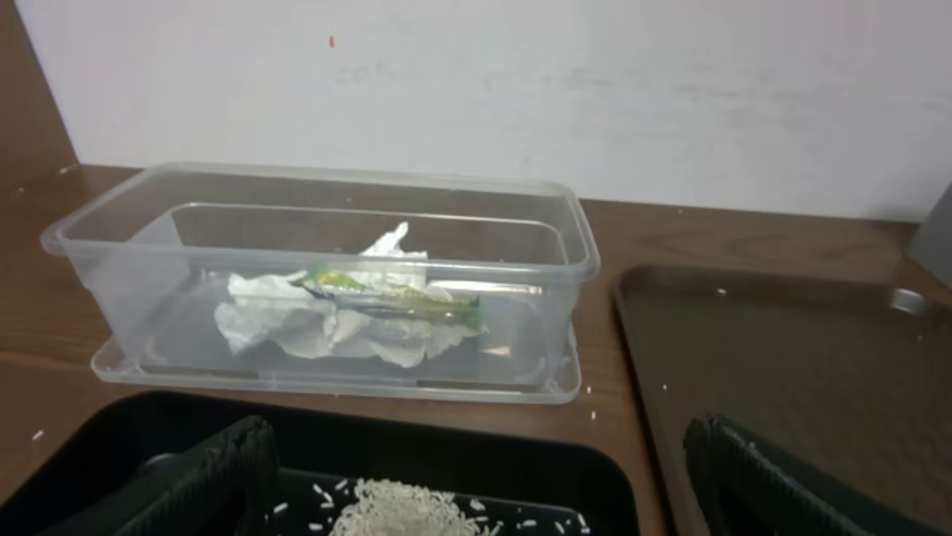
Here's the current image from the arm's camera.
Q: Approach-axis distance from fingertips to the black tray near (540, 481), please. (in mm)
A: About 105 mm.
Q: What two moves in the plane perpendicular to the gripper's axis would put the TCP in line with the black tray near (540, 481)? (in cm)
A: 3.2 cm right and 13.7 cm down.
